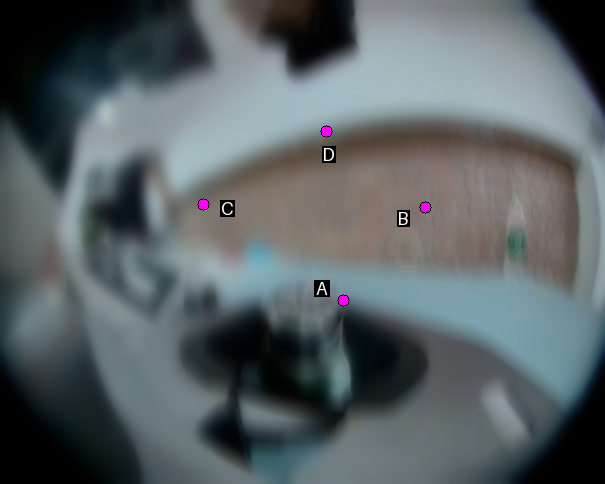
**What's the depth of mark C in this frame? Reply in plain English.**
The camera sees mark C at a depth of 1278 mm.

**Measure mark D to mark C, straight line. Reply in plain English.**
Mark D and mark C are 1323 mm apart.

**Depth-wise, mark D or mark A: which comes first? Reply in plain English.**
Of the two, mark D and mark A, the one nearest the camera is mark A.

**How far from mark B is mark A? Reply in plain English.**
The segment joining mark A and mark B has a length of 664 mm.

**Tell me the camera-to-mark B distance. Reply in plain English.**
In this image, the depth of mark B is roughly 481 mm.

